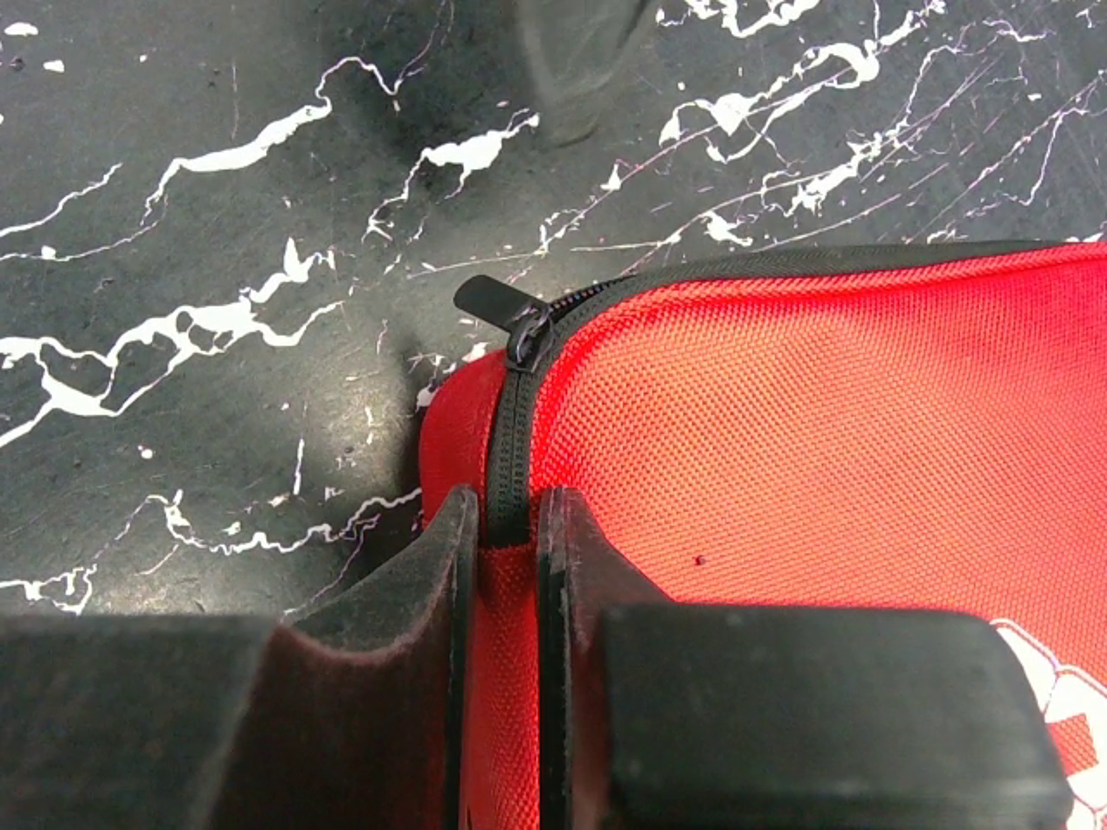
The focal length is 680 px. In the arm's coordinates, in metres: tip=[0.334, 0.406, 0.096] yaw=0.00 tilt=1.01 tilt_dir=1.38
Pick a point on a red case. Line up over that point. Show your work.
Red case: at (855, 424)
Where the gripper would land: (453, 494)
Gap right in the picture ≈ 0.082 m
Gap up in the picture ≈ 0.018 m
Picture right, in the arm's axes = (cos(yaw), sin(yaw)) = (cos(0.00), sin(0.00)) = (1.000, 0.000)
Picture up, in the arm's axes = (-sin(yaw), cos(yaw)) = (0.000, 1.000)
Move = gap right × picture right + gap up × picture up = 0.082 × (1.000, 0.000) + 0.018 × (0.000, 1.000) = (0.082, 0.018) m
Target = tip + move = (0.334, 0.406) + (0.082, 0.018) = (0.416, 0.424) m
Length of the move = √(0.082² + 0.018²) = 0.084 m
Lined up to begin with (within 0.02 m)? 0.084 ≥ 0.02, so no
